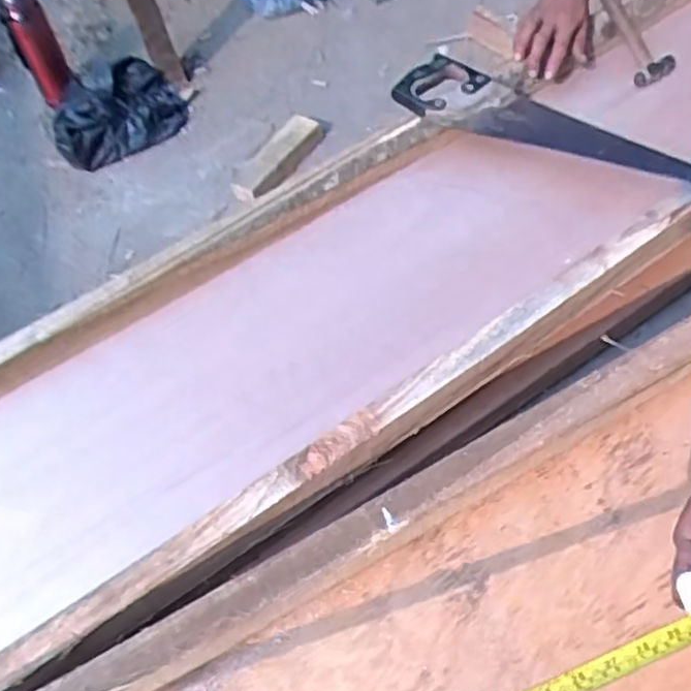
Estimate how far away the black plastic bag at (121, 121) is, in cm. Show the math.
Endpoints: (56, 148), (178, 91)
True size ≈ 27.5 cm
Size in the image = √((178 − 56)² + (148 − 91)²) = 135 px
Focal length ≈ 690 px
Depth = focal length × true size / size in the image = 690 × 27.5 / 135 = 140.6 cm
